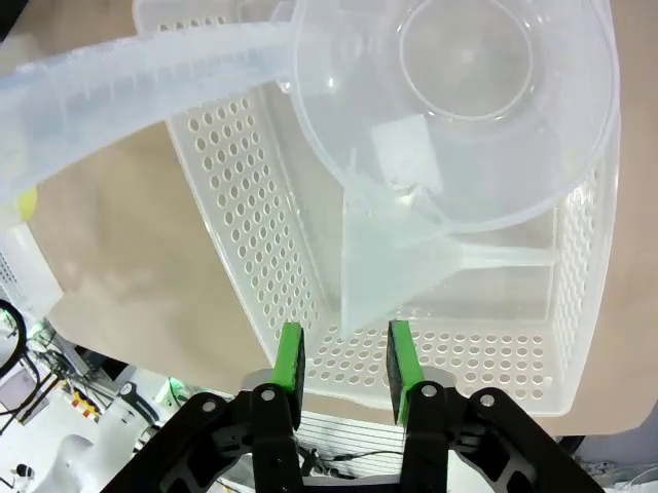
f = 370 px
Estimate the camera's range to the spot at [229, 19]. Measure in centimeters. roughly 21.6 cm
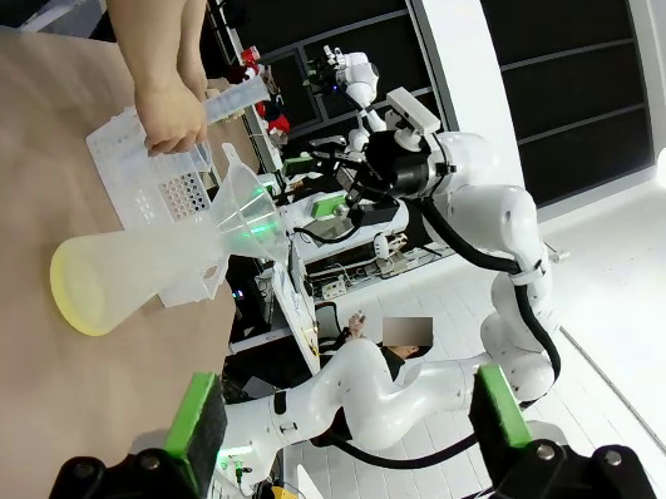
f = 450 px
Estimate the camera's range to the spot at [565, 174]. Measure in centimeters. roughly 489.2 cm
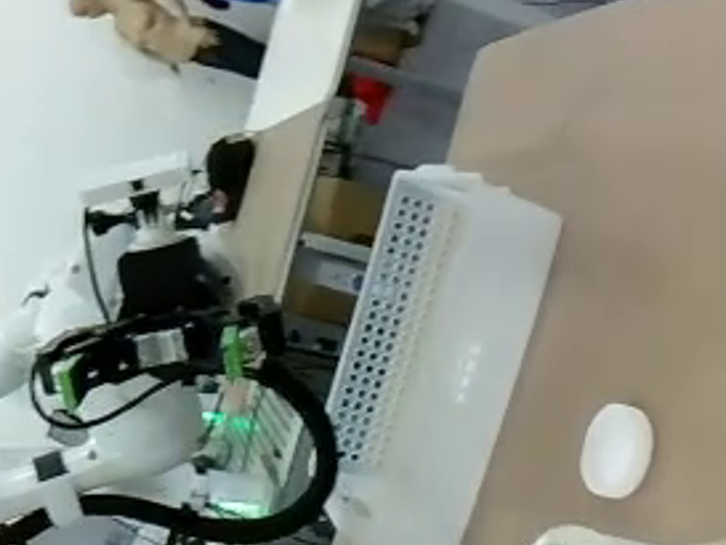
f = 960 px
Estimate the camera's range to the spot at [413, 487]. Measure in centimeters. roughly 67.9 cm
